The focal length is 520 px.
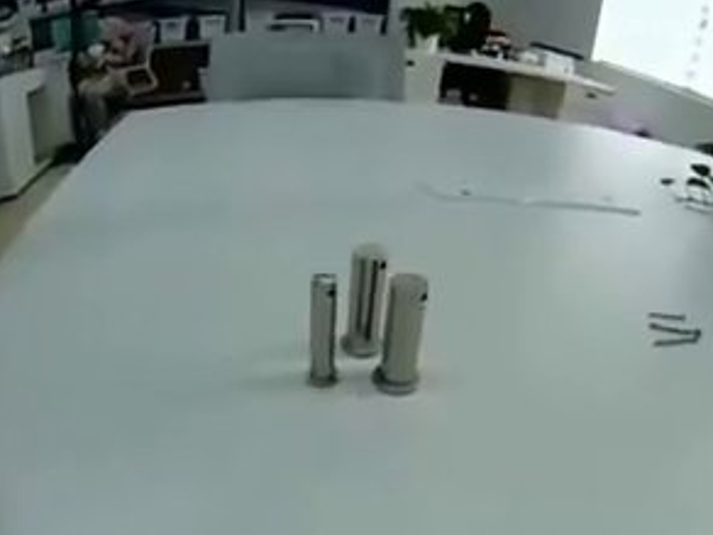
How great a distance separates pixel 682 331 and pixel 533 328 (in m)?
0.147

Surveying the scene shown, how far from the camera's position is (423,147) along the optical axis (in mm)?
747

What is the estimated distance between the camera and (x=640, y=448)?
248mm

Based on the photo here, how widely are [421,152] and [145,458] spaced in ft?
1.933

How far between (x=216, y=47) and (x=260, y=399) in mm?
1023

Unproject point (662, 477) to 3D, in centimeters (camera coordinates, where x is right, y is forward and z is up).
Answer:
(16.9, 22.8, -10.5)

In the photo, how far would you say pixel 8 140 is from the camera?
266.7 cm

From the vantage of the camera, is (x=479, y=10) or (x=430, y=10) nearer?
(x=430, y=10)

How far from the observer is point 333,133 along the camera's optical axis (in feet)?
2.592

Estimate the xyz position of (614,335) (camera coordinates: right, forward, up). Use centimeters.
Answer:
(19.0, 34.7, -4.3)

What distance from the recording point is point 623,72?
3365 mm

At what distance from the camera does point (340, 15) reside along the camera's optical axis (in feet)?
15.861

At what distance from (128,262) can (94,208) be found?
0.523 ft

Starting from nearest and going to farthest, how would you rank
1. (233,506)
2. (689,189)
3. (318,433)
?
1. (233,506)
2. (318,433)
3. (689,189)

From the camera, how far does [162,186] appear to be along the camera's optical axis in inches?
22.12

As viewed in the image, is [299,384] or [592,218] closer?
[299,384]

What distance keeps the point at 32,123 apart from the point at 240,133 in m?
3.322

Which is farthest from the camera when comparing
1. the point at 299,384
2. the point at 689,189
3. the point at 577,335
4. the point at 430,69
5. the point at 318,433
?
the point at 430,69

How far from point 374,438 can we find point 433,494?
0.043m

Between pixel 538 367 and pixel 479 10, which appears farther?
pixel 479 10

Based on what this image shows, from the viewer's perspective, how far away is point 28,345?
0.300 m

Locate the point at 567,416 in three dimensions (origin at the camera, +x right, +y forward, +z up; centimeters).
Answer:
(12.1, 26.8, -8.1)

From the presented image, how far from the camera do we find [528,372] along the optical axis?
11.88 inches
